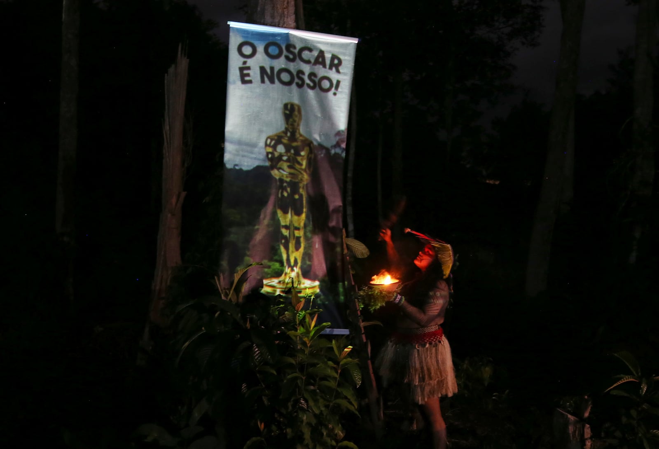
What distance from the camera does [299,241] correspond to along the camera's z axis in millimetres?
5219

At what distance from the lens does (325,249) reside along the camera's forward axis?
5.35m

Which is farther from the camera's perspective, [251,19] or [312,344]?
[251,19]

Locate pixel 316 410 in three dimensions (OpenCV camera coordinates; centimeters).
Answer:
(-9, 130, 436)

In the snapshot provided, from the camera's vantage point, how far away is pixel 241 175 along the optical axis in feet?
16.4

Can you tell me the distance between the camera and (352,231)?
55.8 feet

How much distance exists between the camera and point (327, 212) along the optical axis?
210 inches

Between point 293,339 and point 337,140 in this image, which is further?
point 337,140

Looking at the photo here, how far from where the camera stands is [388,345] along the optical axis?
18.1 feet

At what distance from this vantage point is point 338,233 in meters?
5.38

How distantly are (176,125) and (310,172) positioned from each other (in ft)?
5.05

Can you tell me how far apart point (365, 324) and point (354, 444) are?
1.08 metres

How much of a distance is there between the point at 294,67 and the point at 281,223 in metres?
1.28

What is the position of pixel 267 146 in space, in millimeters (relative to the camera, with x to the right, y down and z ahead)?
(-507, -635, 5066)

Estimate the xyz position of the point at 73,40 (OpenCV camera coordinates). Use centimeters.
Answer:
(-540, -389, 1317)

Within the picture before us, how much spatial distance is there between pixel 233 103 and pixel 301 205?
1.00 meters

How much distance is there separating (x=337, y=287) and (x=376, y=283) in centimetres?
37

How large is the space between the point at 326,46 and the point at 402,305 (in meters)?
2.23

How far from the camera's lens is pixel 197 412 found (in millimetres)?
4230

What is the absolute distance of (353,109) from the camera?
56.3 ft
